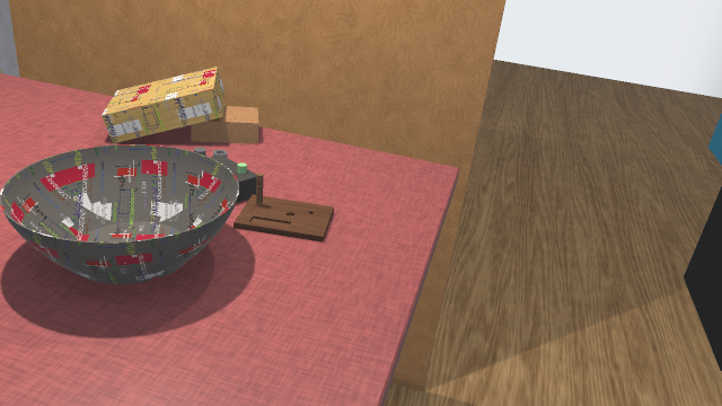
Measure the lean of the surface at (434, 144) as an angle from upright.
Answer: About 0°.
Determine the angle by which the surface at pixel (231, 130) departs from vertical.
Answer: About 0°.
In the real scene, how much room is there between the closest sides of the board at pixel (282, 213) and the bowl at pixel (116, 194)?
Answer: About 4 centimetres.
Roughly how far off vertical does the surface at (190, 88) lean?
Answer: About 73°.
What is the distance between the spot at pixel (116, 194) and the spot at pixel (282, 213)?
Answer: About 20 centimetres.
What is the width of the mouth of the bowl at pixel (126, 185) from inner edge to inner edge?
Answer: About 22 centimetres.
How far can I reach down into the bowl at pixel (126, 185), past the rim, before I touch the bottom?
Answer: About 8 centimetres.
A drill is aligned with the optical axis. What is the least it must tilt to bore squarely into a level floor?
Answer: About 63°.
